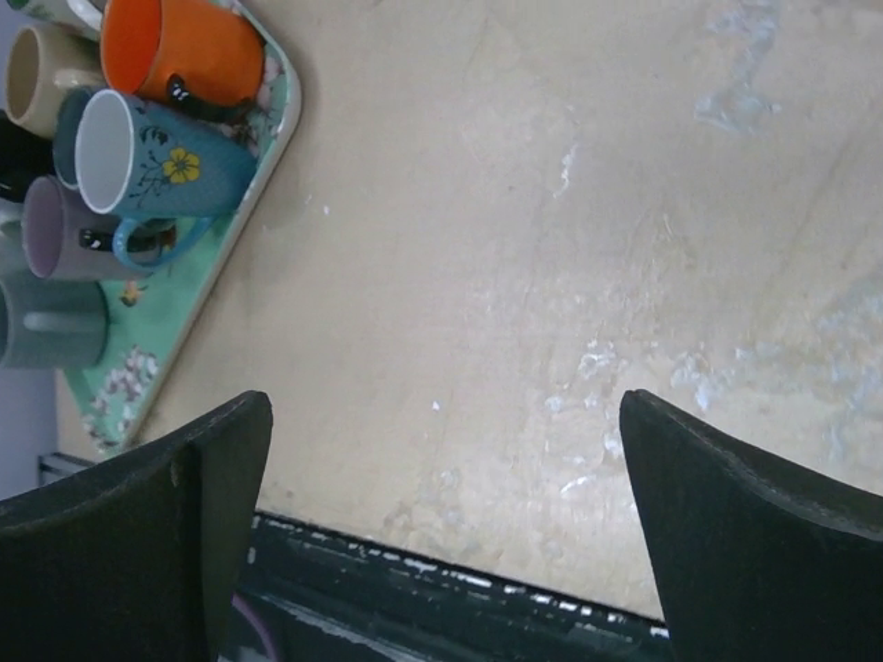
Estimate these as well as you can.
Does the right side of the frame lie nearer to the orange mug than the left side does? no
Would turning the camera right reduce the error in centring the yellow flower near 182,166? no
